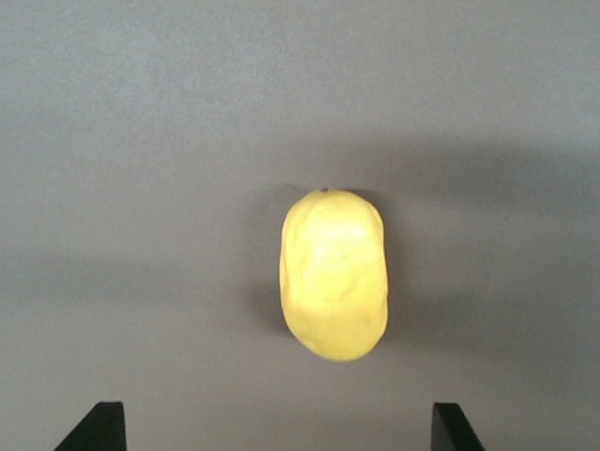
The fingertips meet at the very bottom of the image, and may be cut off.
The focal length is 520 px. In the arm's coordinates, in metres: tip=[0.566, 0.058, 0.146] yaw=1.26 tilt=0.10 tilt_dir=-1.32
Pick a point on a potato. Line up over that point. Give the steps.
Potato: at (335, 273)
Where the gripper would land: (303, 352)
Error right in the picture ≈ 0.016 m
Error up in the picture ≈ 0.041 m
Picture right, in the arm's axes = (cos(yaw), sin(yaw)) = (cos(1.26), sin(1.26)) = (0.306, 0.952)
Picture up, in the arm's axes = (-sin(yaw), cos(yaw)) = (-0.952, 0.306)
Move = error right × picture right + error up × picture up = 0.016 × (0.306, 0.952) + 0.041 × (-0.952, 0.306) = (-0.034, 0.028) m
Goal = tip + move = (0.566, 0.058) + (-0.034, 0.028) = (0.532, 0.086) m
Distance to move = √((-0.034)² + 0.028²) = 0.044 m
Lined up to begin with (within 0.02 m)? 0.044 ≥ 0.02, so no
